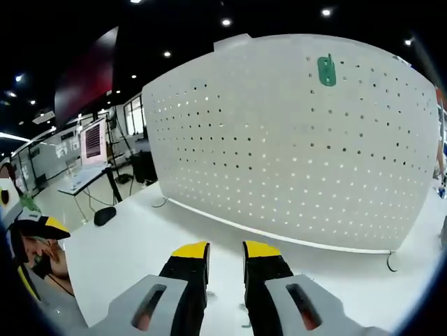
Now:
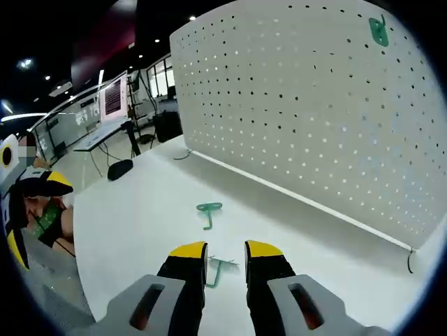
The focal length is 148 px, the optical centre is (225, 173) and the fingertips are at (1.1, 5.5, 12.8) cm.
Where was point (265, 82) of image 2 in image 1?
[234, 127]
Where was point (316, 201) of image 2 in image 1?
[292, 237]
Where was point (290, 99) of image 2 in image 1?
[258, 141]
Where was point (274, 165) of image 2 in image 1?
[249, 203]
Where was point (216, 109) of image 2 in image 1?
[189, 154]
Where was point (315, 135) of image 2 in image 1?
[283, 171]
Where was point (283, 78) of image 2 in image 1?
[250, 122]
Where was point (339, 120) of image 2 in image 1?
[304, 155]
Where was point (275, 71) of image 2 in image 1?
[242, 115]
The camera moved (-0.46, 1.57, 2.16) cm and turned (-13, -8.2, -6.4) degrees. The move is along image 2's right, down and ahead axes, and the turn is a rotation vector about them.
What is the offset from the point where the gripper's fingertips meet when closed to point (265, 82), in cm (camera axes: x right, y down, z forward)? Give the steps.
Match in image 1: (234, 127)
Lens distortion: too large to triangulate
Depth by eye ≈ 19.3 cm
Right of the camera ≈ 6.2 cm
Down from the camera ≈ -14.0 cm
Offset = (right, down, depth) - fingertips = (6.2, -14.0, 19.3) - (1.1, 5.5, 12.8) = (5.1, -19.5, 6.5) cm
Is that point where the fingertips would close? no
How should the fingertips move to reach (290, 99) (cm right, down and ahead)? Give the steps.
Match in image 1: (258, 141)
Lens distortion: too large to triangulate
Depth by eye ≈ 18.2 cm
Right of the camera ≈ 9.5 cm
Down from the camera ≈ -10.8 cm
Offset = (right, down, depth) - fingertips = (9.5, -10.8, 18.2) - (1.1, 5.5, 12.8) = (8.4, -16.3, 5.4) cm
Is that point where the fingertips would close? no
